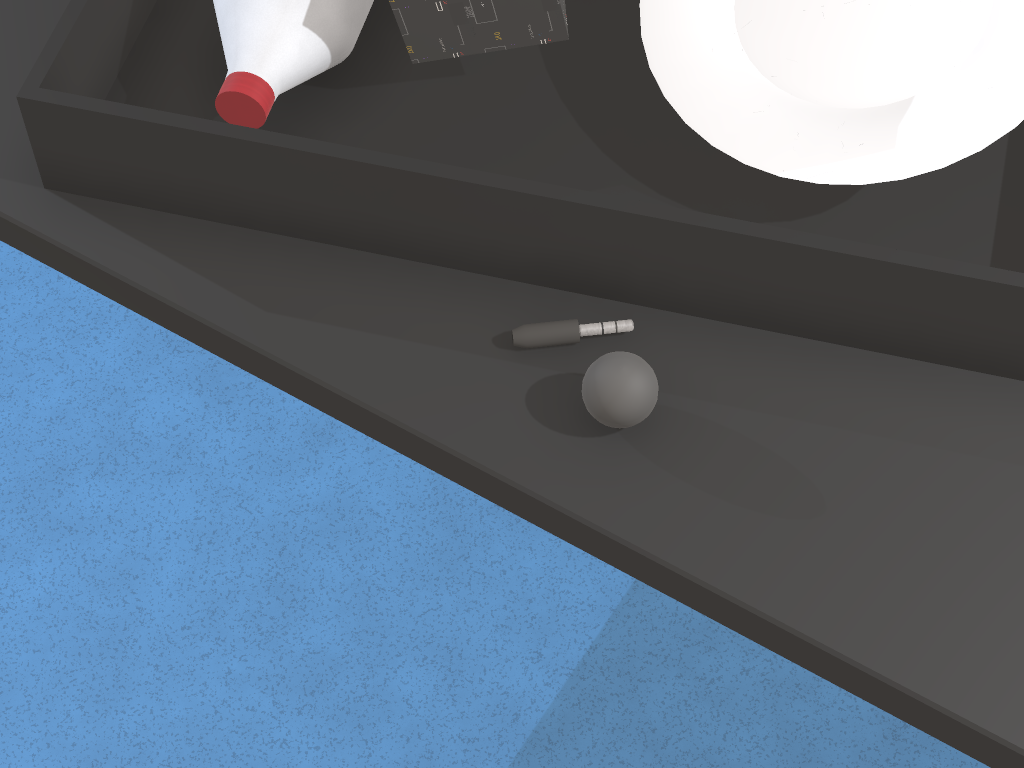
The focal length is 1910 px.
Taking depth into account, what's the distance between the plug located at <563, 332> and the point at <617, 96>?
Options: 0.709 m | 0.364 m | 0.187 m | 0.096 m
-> 0.187 m
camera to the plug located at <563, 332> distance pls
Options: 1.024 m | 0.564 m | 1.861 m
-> 1.024 m
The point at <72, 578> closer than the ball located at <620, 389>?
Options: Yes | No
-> No
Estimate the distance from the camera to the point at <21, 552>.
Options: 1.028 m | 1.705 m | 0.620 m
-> 1.705 m
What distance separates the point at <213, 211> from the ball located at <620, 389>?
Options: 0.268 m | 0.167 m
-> 0.268 m
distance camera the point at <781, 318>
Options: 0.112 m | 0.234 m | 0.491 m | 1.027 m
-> 1.027 m
